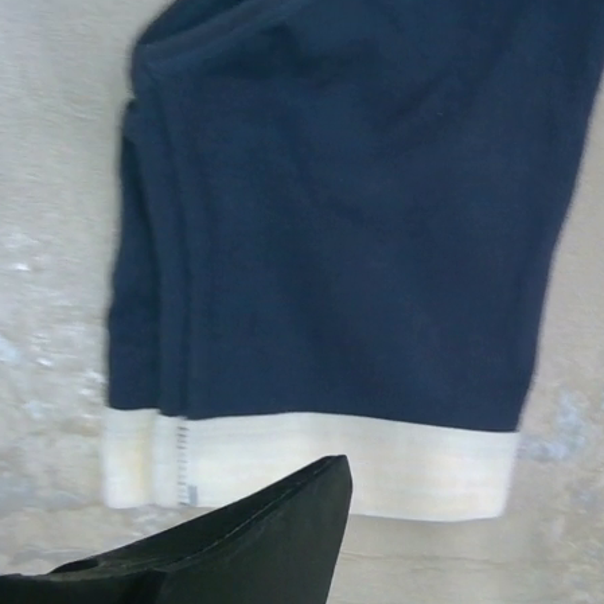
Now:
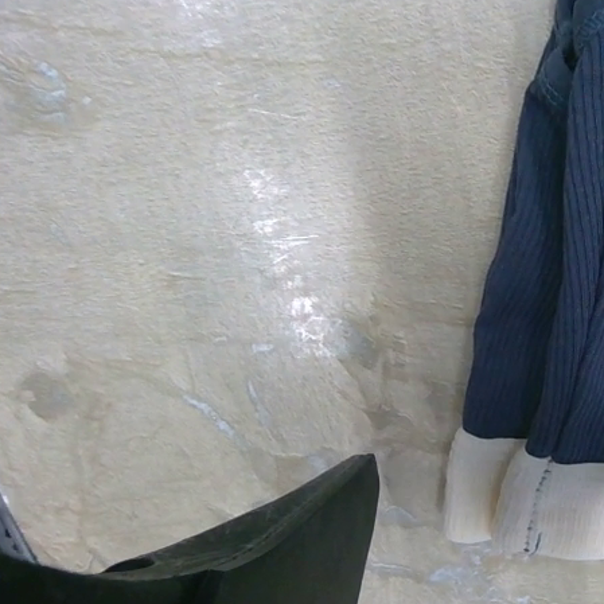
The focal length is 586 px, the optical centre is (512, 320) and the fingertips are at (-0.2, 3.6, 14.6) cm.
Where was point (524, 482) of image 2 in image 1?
[164, 442]
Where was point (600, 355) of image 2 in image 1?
[204, 328]
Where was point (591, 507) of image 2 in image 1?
[233, 455]
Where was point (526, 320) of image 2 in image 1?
[147, 309]
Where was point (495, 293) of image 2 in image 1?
[121, 291]
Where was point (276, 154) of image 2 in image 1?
out of view
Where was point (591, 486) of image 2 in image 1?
[229, 437]
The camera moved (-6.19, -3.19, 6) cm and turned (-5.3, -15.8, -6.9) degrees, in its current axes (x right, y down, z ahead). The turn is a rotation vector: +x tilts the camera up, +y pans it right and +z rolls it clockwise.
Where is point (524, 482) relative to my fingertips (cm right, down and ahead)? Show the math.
Same point in image 1: (164, 442)
Lens distortion: small
With the camera's turn undone = (164, 442) rotated by (5.3, 15.8, 6.9) degrees = (351, 348)
Parallax in x = 351 − 524 = -173 px
Pixels from centre = 351 − 512 = -161 px
Depth = (focal length × move right − pixels from centre × move ahead) ÷ parallax = (586 × (-6.19) − (-161) × 6) ÷ (-173) = (-3627.34 − (-966)) ÷ (-173) = -2661.34 ÷ (-173) = 15.4 cm
Right of the camera = (x − centre x) × depth ÷ focal length = (524 − 512) × 15.4 ÷ 586 = 0.3 cm
Down from the camera = (y − centre y) × depth ÷ focal length = (482 − 320) × 15.4 ÷ 586 = 4.3 cm
From the fingertips = (right, down, depth) − fingertips = (0.3, 4.3, 15.4) − (-0.2, 3.6, 14.6) = (0.5, 0.7, 0.8) cm
Between the fingers? maybe
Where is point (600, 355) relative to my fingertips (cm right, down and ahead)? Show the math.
Same point in image 1: (204, 328)
Lens distortion: small
With the camera's turn undone = (204, 328) rotated by (5.3, 15.8, 6.9) degrees = (391, 251)
Parallax in x = 391 − 600 = -209 px
Pixels from centre = 391 − 512 = -121 px
Depth = (focal length × move right − pixels from centre × move ahead) ÷ parallax = (586 × (-6.19) − (-121) × 6) ÷ (-209) = (-3627.34 − (-726)) ÷ (-209) = -2901.34 ÷ (-209) = 13.9 cm
Right of the camera = (x − centre x) × depth ÷ focal length = (600 − 512) × 13.9 ÷ 586 = 2.1 cm
Down from the camera = (y − centre y) × depth ÷ focal length = (355 − 320) × 13.9 ÷ 586 = 0.8 cm
From the fingertips = (right, down, depth) − fingertips = (2.1, 0.8, 13.9) − (-0.2, 3.6, 14.6) = (2.3, -2.8, -0.7) cm
Between the fingers? no
